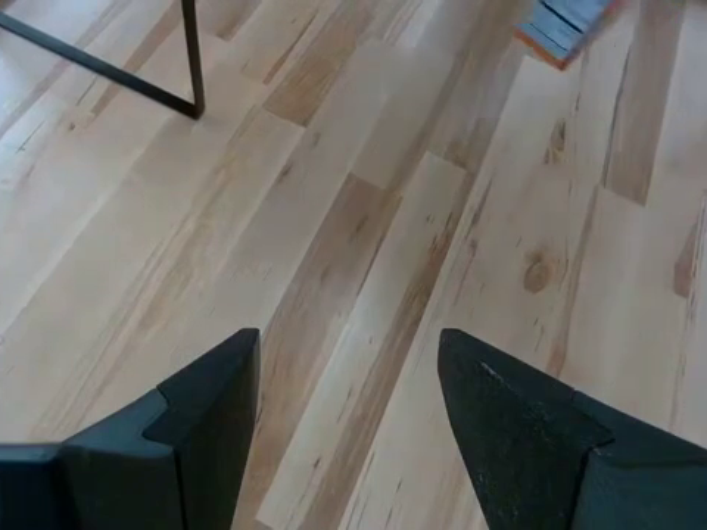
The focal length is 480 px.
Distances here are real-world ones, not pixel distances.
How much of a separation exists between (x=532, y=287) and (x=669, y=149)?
199 mm

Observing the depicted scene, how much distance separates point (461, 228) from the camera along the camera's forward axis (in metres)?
0.35

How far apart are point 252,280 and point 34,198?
15.4 centimetres

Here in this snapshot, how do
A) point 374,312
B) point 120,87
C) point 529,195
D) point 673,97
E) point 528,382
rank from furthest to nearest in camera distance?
point 673,97
point 529,195
point 120,87
point 374,312
point 528,382

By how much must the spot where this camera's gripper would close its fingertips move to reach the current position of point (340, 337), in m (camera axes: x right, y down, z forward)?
(-0.009, 0.026, 0.194)

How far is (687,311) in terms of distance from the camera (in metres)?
0.37

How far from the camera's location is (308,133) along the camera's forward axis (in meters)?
0.36

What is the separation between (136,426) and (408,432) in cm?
25.2

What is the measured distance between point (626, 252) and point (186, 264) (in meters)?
0.32

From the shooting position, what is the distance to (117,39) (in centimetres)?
35.5

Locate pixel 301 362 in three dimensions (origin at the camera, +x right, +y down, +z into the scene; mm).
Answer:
(-33, 60, 293)

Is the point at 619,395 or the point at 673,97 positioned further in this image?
the point at 673,97

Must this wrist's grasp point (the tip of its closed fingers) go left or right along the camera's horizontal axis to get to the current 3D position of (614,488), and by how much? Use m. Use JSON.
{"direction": "right", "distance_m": 0.029}

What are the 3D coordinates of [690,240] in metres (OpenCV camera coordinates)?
(0.261, -0.019, 0.392)

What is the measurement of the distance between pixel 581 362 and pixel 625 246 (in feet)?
0.35

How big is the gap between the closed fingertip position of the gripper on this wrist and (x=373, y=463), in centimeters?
19.5

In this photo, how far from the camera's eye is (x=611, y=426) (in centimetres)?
6.6

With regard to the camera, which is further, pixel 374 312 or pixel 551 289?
pixel 551 289

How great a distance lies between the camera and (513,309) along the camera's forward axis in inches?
13.29

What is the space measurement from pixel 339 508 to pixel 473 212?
222 millimetres

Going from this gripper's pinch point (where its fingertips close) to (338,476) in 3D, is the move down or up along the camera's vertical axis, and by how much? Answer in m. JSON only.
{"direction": "down", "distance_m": 0.101}

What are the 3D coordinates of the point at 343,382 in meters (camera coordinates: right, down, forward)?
(-0.006, 0.072, 0.294)

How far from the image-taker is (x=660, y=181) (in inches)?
16.16

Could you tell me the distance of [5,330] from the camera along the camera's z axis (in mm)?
262

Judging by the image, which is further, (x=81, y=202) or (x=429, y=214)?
(x=429, y=214)

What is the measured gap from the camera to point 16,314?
266 mm

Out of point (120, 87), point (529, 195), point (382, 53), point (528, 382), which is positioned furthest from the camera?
point (382, 53)
